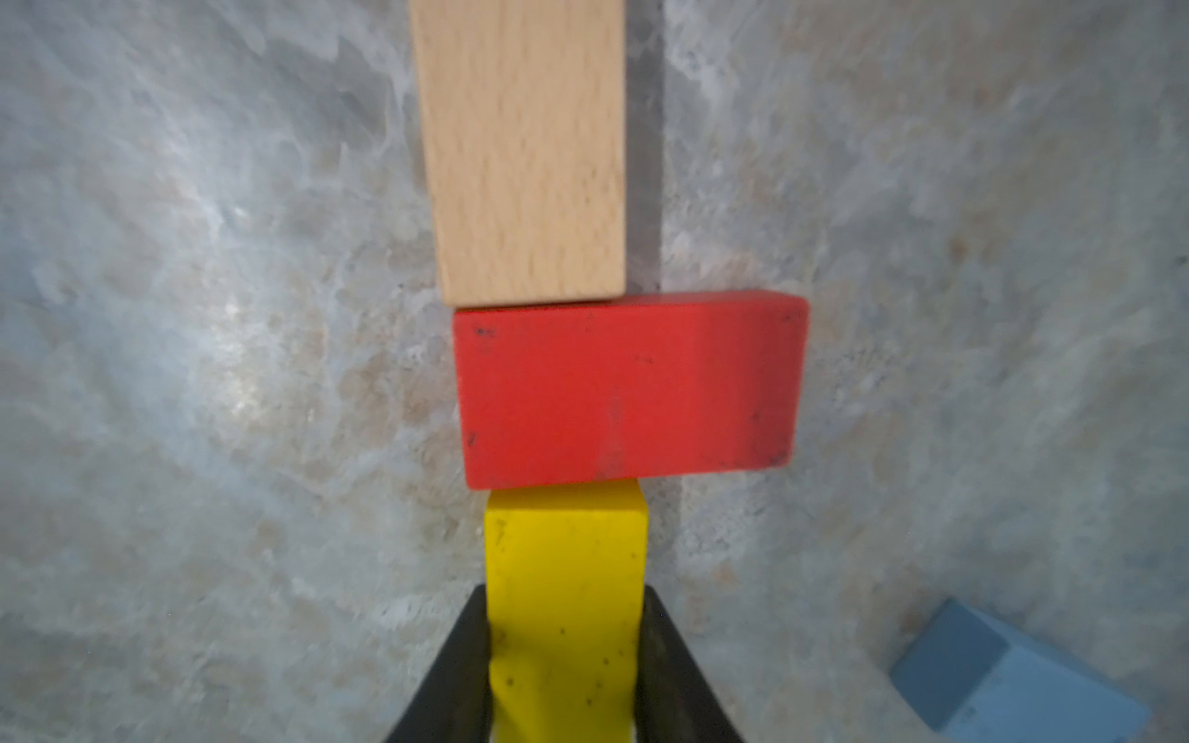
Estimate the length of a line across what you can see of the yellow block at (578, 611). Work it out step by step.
Physical span: about 2.9 cm
Edges: (488, 611), (641, 611)
Apparent span = 641 - 488 = 153 px
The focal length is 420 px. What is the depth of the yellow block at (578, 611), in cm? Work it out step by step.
Depth = focal length * physical span / apparent span = 420 * 2.9 / 153 = 8.0 cm
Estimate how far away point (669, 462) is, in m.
0.078
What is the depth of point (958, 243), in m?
0.089
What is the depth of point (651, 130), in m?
0.076
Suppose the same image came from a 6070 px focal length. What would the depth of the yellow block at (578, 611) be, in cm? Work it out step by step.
Depth = focal length * physical span / apparent span = 6070 * 2.9 / 153 = 115.1 cm
